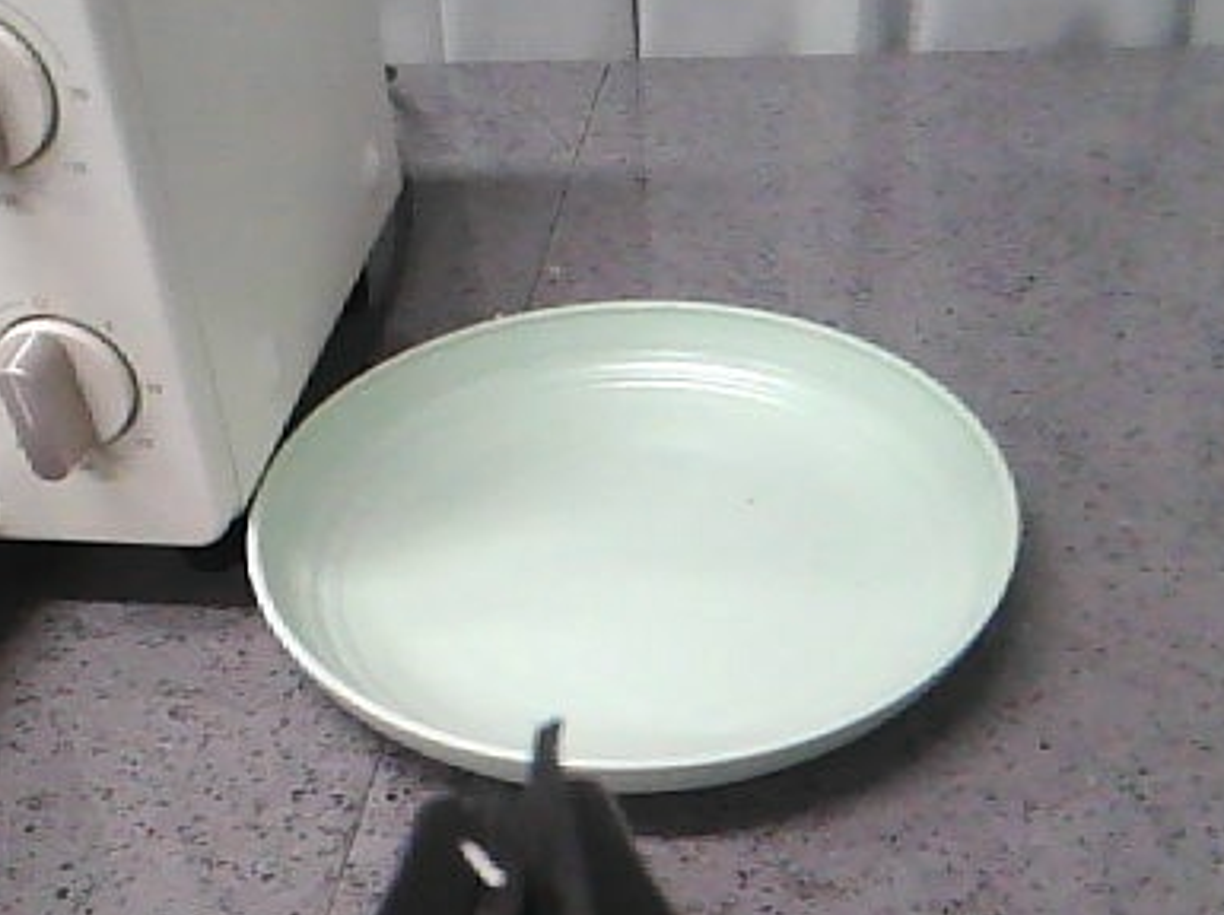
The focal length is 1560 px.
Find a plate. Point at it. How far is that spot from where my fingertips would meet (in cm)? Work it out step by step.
Where the fingertips would meet: pixel (529, 913), depth ≈ 11.7 cm
Plate: pixel (707, 535), depth ≈ 42.5 cm
Ahead = object depth − fingertip depth = 42.5 − 11.7 = 30.8 cm
Right of the fingertips ≈ 5.6 cm
Down from the fingertips ≈ -1.8 cm
Distance = √(ahead² + right² + down²) = √(30.8² + 5.6² + (-1.8)²) = 31.4 cm
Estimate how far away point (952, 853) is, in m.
0.338
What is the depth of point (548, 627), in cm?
40.1
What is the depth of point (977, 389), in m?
0.480
